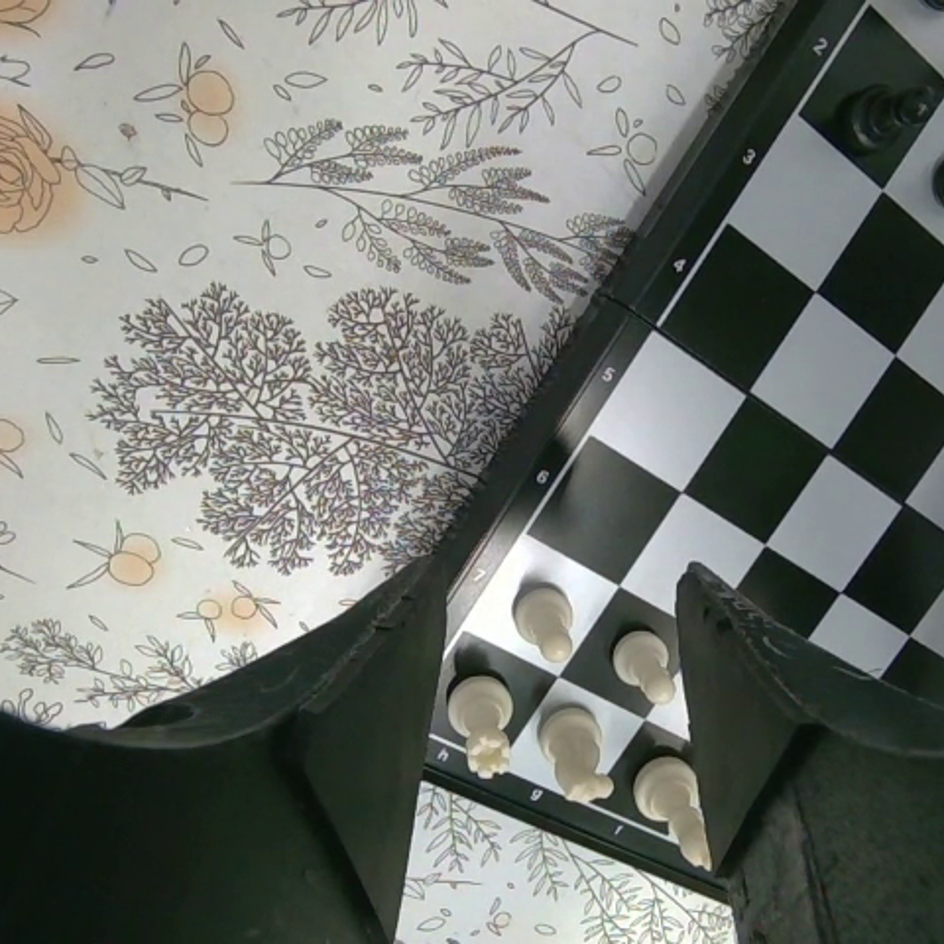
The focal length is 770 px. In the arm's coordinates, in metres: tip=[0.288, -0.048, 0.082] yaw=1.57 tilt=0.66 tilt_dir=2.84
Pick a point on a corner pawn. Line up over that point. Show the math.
Corner pawn: at (543, 618)
Where the gripper would land: (511, 503)
Offset right in the image ≈ 0.007 m
Offset up in the image ≈ -0.030 m
Image right, in the arm's axes = (cos(yaw), sin(yaw)) = (cos(1.57), sin(1.57)) = (0.001, 1.000)
Image up, in the arm's axes = (-sin(yaw), cos(yaw)) = (-1.000, 0.001)
Move = offset right · image right + offset up · image up = 0.007 · (0.001, 1.000) + (-0.030) · (-1.000, 0.001) = (0.030, 0.007) m
Goal = tip + move = (0.288, -0.048) + (0.030, 0.007) = (0.318, -0.041) m
Distance to move = √(0.030² + 0.007²) = 0.031 m
Lined up already (within 0.02 m)? 0.031 ≥ 0.02, so no
